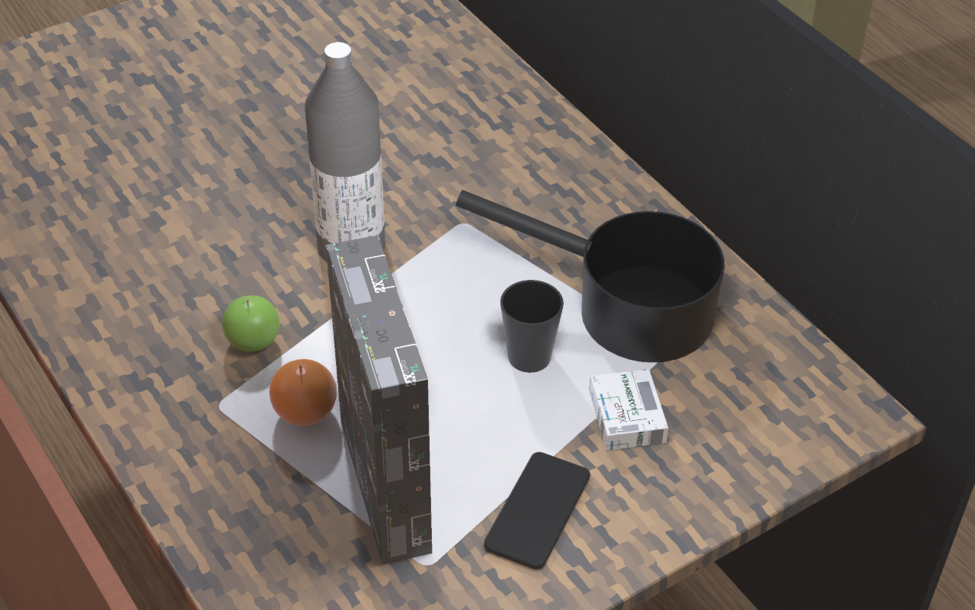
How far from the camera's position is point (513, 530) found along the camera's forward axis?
1738 millimetres

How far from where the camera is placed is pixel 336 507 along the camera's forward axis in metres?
1.769

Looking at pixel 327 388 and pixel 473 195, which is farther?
pixel 473 195

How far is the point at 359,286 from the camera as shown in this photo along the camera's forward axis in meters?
1.607

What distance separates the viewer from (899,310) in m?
1.997

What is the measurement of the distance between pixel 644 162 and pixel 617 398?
2.068ft

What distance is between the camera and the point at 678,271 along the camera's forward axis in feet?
6.636

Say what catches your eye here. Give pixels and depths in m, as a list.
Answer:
- cup [531,323]: 1.837 m
- pot [636,275]: 2.023 m

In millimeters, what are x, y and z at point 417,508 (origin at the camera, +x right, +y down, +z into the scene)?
(-74, 212, 1660)

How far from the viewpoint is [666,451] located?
1830mm

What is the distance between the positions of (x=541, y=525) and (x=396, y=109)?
29.79 inches

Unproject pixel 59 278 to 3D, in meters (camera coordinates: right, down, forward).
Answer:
(-0.542, -0.033, 2.016)

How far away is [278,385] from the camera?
1.811 m

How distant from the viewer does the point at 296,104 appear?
2265 mm

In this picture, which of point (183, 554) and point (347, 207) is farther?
point (347, 207)

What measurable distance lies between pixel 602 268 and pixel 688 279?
112 mm

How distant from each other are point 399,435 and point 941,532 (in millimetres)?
891

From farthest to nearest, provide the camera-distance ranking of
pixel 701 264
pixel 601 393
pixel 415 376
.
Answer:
pixel 701 264
pixel 601 393
pixel 415 376
